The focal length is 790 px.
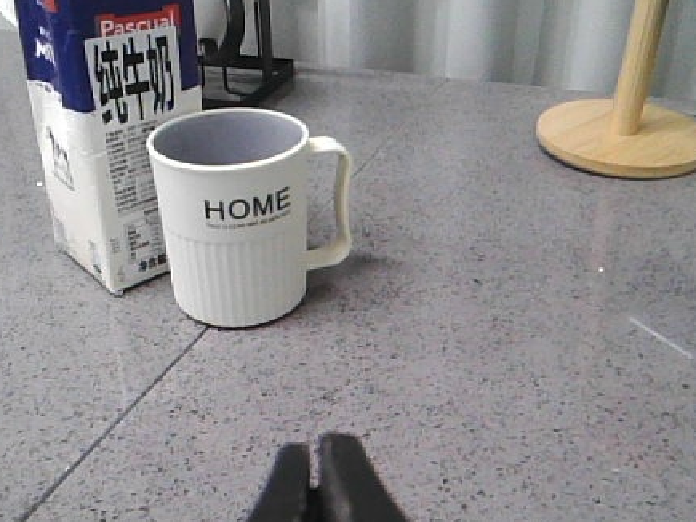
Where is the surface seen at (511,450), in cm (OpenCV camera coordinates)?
(7.1, 8.3, 34.6)

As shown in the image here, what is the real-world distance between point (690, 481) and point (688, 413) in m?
0.043

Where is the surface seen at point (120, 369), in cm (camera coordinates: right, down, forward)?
(-11.5, 5.5, 39.2)

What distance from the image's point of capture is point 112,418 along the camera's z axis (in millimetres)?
361

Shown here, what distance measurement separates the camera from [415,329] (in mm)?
423

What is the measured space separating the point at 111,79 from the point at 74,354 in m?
0.142

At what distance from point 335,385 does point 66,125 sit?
0.630 ft

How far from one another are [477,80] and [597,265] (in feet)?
1.111

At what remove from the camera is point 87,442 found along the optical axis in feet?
1.140

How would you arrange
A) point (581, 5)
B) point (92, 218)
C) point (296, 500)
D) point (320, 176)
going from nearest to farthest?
point (296, 500) → point (92, 218) → point (320, 176) → point (581, 5)

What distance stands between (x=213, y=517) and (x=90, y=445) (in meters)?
0.073

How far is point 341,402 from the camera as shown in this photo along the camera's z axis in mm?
372

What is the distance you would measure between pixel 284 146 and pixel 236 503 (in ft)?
0.631

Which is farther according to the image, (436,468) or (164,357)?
(164,357)

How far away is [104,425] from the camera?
1.174ft

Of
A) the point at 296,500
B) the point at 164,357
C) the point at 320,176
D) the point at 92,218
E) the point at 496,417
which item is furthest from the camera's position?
the point at 320,176

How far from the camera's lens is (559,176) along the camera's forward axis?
0.586 m

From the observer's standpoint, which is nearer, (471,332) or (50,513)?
(50,513)

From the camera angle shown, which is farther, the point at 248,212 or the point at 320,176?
the point at 320,176

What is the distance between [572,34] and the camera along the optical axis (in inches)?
29.60

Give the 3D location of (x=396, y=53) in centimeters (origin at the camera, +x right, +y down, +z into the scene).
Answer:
(4.9, -21.2, 81.8)

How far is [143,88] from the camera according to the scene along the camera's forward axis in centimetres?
40.5

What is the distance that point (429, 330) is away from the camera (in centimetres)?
42.2
